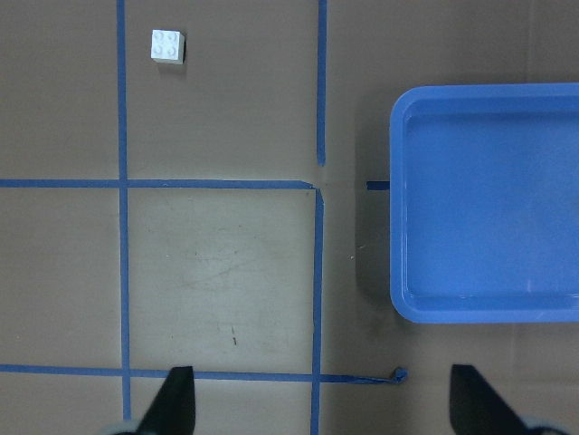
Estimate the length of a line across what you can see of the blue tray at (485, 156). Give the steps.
Real span ≈ 26.4 cm
Edges: (484, 85), (484, 322)
Span in pixels = 322 - 85 = 237 px
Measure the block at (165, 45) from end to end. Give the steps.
Real span ≈ 3.6 cm
Edges: (151, 45), (183, 47)
Span in pixels = √((183 - 151)² + (47 - 45)²) = 32 px
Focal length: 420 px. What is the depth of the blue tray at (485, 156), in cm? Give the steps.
Distance = focal length × real span / span in pixels = 420 × 26.4 / 237 = 46.8 cm
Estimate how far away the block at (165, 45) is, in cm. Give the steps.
Distance = focal length × real span / span in pixels = 420 × 3.6 / 32 = 47.2 cm
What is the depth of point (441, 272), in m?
0.505
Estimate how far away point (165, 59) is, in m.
0.486
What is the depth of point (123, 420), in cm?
53.7
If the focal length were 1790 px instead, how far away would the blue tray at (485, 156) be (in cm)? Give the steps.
Distance = focal length × real span / span in pixels = 1790 × 26.4 / 237 = 199.4 cm
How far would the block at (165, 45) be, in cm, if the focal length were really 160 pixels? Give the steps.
Distance = focal length × real span / span in pixels = 160 × 3.6 / 32 = 18.0 cm
